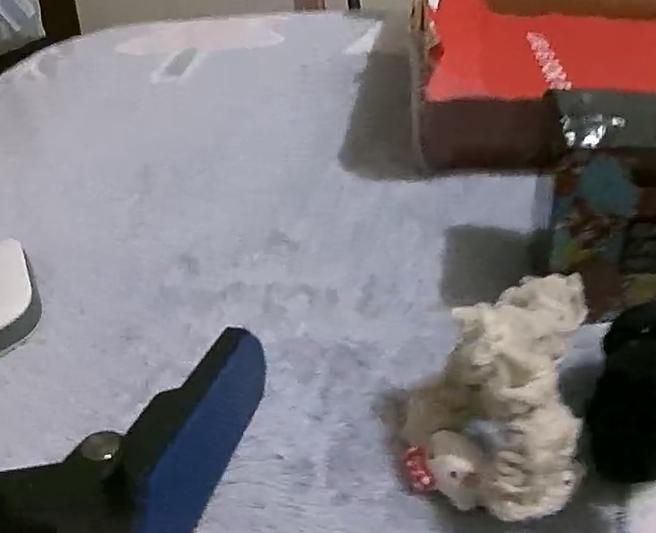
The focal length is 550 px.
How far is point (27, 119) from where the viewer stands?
0.347 m

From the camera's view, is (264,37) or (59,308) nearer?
(59,308)

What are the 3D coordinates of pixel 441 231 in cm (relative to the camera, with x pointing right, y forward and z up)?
(4.3, 20.6, 1.3)

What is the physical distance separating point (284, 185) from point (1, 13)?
1.127 m

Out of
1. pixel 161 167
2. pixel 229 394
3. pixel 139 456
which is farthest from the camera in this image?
pixel 161 167

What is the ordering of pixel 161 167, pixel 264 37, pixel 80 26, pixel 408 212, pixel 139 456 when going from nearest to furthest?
pixel 139 456 → pixel 408 212 → pixel 161 167 → pixel 264 37 → pixel 80 26

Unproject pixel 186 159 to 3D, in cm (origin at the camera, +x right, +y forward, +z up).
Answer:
(-7.4, 27.4, 5.2)

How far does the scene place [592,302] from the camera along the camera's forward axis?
0.517 feet

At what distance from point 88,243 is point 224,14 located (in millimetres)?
1362

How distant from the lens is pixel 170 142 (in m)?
0.293

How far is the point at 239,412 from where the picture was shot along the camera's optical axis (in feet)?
0.349

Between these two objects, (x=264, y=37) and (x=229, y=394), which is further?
(x=264, y=37)

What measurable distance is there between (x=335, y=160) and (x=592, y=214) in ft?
0.466

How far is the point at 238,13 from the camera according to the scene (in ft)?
4.558

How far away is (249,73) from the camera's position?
0.355 m

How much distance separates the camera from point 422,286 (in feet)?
0.607

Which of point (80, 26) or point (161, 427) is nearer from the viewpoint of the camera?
point (161, 427)

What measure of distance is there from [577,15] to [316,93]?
25.4cm

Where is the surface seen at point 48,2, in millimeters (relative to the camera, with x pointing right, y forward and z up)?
(-842, 1292, 684)

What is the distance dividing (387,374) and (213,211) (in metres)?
0.115

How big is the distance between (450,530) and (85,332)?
140mm

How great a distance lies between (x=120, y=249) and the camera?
0.223 m

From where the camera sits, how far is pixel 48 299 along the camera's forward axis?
0.673 feet
